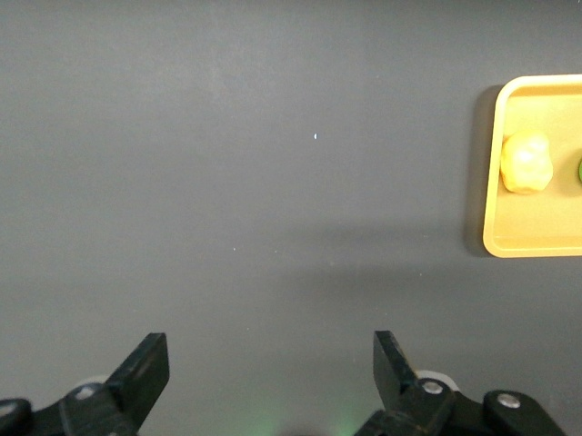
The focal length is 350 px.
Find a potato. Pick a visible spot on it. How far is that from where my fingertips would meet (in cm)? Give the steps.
Where the fingertips would meet: at (271, 355), depth ≈ 16.4 cm
Potato: at (526, 163), depth ≈ 49.0 cm
Ahead = object depth - fingertip depth = 49.0 - 16.4 = 32.6 cm
Right of the fingertips ≈ 33.7 cm
Down from the fingertips ≈ -14.4 cm
Total distance = √(ahead² + right² + down²) = √(32.6² + 33.7² + (-14.4)²) = 49.0 cm
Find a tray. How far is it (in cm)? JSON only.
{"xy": [509, 238], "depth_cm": 56.1}
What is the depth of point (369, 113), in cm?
52.2
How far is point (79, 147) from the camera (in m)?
0.539
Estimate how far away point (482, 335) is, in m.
0.606
